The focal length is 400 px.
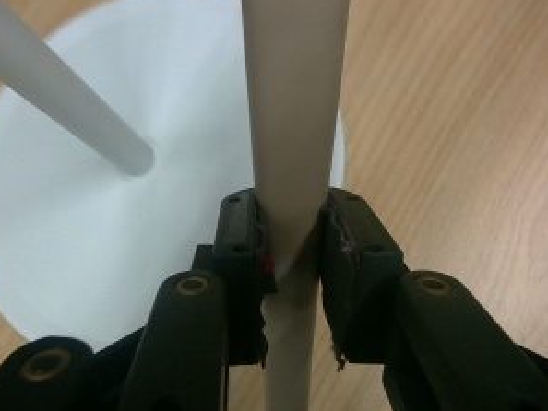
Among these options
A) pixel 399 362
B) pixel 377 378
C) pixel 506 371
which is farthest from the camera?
pixel 377 378

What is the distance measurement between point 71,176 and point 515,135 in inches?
8.87

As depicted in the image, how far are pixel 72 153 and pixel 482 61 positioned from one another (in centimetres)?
21.9

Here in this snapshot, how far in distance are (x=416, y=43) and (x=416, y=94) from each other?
0.097 ft

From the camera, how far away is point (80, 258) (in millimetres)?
200

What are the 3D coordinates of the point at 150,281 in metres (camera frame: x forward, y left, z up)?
(0.192, 0.060, -0.037)

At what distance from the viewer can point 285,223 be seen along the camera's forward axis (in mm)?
93

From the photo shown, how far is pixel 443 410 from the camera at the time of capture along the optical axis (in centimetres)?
5.6

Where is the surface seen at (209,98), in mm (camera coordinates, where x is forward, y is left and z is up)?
(211, 34, 56)

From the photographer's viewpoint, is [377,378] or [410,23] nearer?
[377,378]

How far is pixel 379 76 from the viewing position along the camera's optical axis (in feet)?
0.690

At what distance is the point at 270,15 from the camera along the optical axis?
66 millimetres

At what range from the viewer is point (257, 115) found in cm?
7.8

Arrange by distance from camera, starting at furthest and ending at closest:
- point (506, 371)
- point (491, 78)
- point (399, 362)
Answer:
point (491, 78) > point (399, 362) > point (506, 371)

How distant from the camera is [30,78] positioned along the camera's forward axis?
12.8 centimetres

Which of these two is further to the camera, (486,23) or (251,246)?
(486,23)

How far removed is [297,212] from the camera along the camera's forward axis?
0.299ft

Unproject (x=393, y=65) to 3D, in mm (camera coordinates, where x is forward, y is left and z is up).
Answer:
(211, -61, 72)

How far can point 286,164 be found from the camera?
8.4 cm

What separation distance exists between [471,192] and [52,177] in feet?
0.705

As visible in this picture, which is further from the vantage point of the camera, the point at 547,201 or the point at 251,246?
the point at 547,201

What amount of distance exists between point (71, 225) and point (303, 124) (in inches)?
6.78

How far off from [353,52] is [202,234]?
12.5 centimetres
